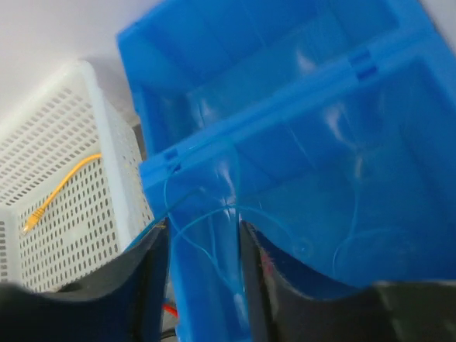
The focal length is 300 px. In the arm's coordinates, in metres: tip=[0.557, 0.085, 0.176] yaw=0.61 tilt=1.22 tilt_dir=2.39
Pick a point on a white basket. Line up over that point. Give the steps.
White basket: pixel (67, 123)
Spot straight below the gripper: (288, 252)
Error right in the picture ≈ -0.250 m
Error up in the picture ≈ 0.166 m
Picture right, in the arm's axes = (cos(yaw), sin(yaw)) = (cos(0.61), sin(0.61)) = (0.820, 0.573)
Picture up, in the arm's axes = (-sin(yaw), cos(yaw)) = (-0.573, 0.820)
Move = error right × picture right + error up × picture up = -0.250 × (0.820, 0.573) + 0.166 × (-0.573, 0.820) = (-0.300, -0.007) m
New position = tip + move = (0.557, 0.085) + (-0.300, -0.007) = (0.257, 0.078) m
Distance to move = √((-0.300)² + (-0.007)²) = 0.300 m
Lined up already (within 0.02 m)? 0.300 ≥ 0.02, so no
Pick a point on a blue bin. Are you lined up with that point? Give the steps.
Blue bin: pixel (329, 98)
Spot straight below the gripper: (288, 252)
Error right in the picture ≈ 0.060 m
Error up in the picture ≈ 0.076 m
Picture right, in the arm's axes = (cos(yaw), sin(yaw)) = (cos(0.61), sin(0.61)) = (0.820, 0.573)
Picture up, in the arm's axes = (-sin(yaw), cos(yaw)) = (-0.573, 0.820)
Move = error right × picture right + error up × picture up = 0.060 × (0.820, 0.573) + 0.076 × (-0.573, 0.820) = (0.006, 0.097) m
New position = tip + move = (0.557, 0.085) + (0.006, 0.097) = (0.563, 0.182) m
Distance to move = √(0.006² + 0.097²) = 0.097 m
Lined up (within 0.02 m)? 0.097 ≥ 0.02, so no
